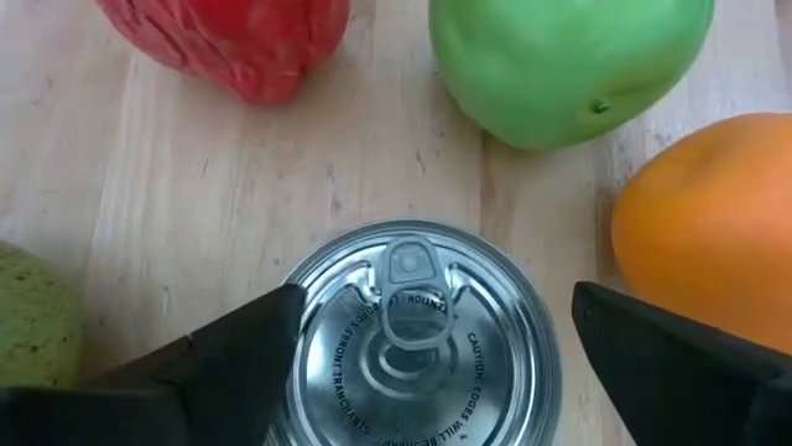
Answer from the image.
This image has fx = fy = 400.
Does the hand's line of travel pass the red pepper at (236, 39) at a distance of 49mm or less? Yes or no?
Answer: no
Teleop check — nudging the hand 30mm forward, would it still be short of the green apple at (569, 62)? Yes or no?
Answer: no
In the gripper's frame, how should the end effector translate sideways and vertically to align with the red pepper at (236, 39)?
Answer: The in-plane displacement from the gripper axis to the red pepper at (236, 39) amounts to 51mm to the left and 65mm up.
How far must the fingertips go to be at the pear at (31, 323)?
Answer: The distance separating the pear at (31, 323) from the fingertips is 98mm.
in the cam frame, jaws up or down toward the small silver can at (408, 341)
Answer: In the camera picture, the vertical way to aim at the small silver can at (408, 341) is down.
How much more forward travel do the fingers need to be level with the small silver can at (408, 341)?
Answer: The gripper's remaining advance to be level with the small silver can at (408, 341) is 6mm.
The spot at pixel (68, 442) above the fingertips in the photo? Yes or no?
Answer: No.
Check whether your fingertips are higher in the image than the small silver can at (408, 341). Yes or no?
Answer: Yes.
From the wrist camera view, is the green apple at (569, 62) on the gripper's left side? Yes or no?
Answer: no
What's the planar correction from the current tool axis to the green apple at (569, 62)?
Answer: Aligning the claw with the green apple at (569, 62) in the gripper's frame takes 33mm to the right and 60mm up.
